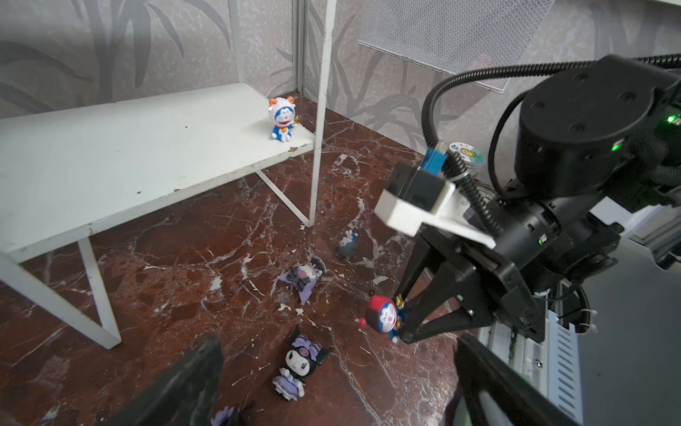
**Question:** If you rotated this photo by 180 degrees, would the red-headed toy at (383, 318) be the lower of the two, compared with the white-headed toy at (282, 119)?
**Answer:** No

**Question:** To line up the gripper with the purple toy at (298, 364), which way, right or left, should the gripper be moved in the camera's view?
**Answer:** Left

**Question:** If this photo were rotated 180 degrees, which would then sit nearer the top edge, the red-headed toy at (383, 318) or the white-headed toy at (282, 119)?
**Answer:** The red-headed toy

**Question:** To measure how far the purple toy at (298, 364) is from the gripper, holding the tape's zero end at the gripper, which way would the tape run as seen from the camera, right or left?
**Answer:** Left

